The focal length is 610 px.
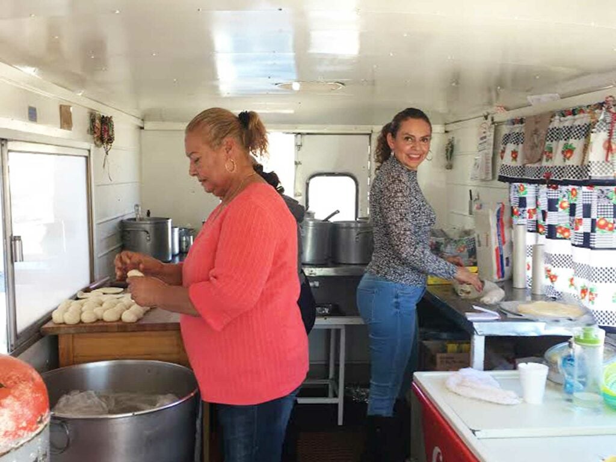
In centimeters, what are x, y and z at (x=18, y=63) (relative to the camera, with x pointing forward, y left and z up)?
(215, 102, 59)

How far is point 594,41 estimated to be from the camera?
1875 mm

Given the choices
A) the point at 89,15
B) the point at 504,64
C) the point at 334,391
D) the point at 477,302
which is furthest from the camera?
the point at 334,391

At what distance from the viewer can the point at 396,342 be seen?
254cm

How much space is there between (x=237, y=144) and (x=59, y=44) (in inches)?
28.2

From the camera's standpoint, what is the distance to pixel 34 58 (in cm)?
211

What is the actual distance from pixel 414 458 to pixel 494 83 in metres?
1.72

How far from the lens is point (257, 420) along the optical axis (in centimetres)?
172

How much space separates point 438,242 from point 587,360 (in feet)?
5.92

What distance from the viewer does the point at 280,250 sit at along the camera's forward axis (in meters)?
1.66

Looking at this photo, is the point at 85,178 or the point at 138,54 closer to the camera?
the point at 138,54

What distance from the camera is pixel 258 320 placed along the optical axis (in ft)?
5.42

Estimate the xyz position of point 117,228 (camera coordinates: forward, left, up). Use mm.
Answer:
(3676, 1149, 16)

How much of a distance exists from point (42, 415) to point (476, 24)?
1.43m

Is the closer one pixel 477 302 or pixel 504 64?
pixel 504 64

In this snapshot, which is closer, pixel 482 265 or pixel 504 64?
pixel 504 64

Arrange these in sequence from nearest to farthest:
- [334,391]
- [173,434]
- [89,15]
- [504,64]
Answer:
[89,15], [173,434], [504,64], [334,391]

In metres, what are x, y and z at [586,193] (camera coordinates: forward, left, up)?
(2.48, -1.13, 0.15)

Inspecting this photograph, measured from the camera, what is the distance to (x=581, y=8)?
1.51 meters

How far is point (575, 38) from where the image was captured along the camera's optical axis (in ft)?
6.00

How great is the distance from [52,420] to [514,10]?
1723 millimetres

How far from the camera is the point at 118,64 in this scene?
7.59ft

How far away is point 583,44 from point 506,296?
1284 millimetres
